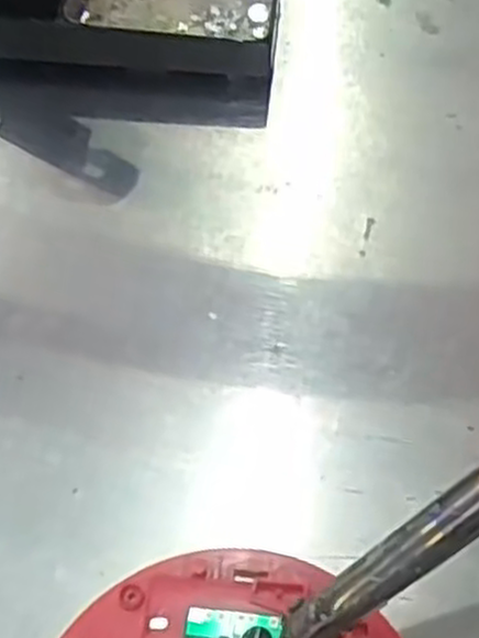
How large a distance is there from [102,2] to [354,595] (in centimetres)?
31.4

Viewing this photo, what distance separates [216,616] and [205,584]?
0.012 metres

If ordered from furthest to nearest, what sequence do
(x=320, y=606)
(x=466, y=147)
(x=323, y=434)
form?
(x=466, y=147) > (x=323, y=434) > (x=320, y=606)

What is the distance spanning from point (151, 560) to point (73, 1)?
0.262 metres

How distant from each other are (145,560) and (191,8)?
262 millimetres

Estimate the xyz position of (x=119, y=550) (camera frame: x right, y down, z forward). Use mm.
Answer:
(-39, 76, 280)

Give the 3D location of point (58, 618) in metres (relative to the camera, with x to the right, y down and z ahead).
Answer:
(-0.056, 0.094, 0.269)

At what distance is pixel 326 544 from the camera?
0.279 metres

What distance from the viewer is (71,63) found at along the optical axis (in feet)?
1.299

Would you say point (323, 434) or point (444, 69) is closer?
point (323, 434)

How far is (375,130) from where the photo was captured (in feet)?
1.234

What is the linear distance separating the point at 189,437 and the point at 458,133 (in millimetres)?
188

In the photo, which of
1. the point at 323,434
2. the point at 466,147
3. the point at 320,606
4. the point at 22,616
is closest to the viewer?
the point at 320,606

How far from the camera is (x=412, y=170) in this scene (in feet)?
1.216

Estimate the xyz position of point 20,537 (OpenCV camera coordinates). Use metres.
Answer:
(-0.072, 0.073, 0.286)

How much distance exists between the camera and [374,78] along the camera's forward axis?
39.2cm

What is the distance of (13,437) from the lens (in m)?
0.307

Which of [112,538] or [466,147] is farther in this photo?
[466,147]

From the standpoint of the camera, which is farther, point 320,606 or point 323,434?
point 323,434

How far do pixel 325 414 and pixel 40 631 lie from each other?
4.65 inches

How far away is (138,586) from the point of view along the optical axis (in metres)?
0.268

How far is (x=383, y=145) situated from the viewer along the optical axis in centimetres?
37.2

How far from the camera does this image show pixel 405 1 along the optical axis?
0.424 m
